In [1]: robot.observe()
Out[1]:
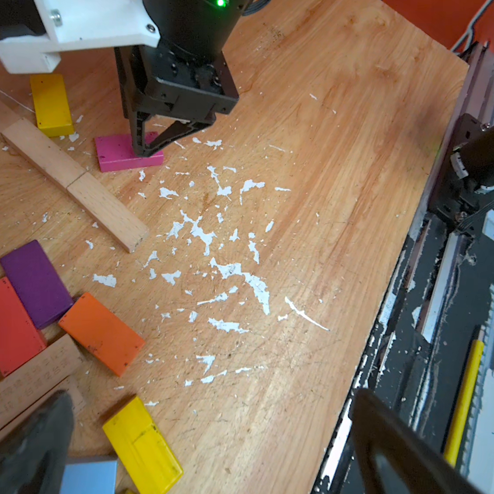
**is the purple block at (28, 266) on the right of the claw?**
No.

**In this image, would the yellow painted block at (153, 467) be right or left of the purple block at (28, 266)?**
Right.

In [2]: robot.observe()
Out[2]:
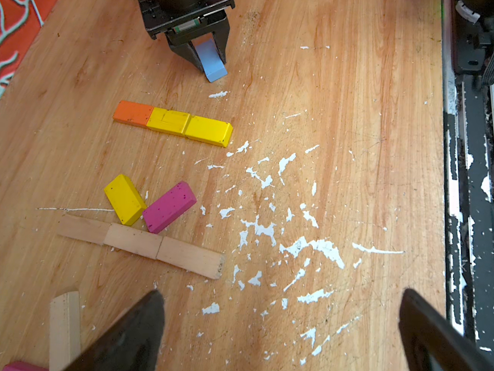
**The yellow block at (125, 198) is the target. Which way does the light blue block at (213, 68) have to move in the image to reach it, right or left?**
Left.

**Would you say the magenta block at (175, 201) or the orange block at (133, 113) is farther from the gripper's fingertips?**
The orange block.

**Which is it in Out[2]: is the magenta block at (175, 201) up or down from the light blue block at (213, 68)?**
Down.

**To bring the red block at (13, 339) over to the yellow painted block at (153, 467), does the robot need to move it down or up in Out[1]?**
Down.

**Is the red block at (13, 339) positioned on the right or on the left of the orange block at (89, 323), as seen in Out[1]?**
Left.

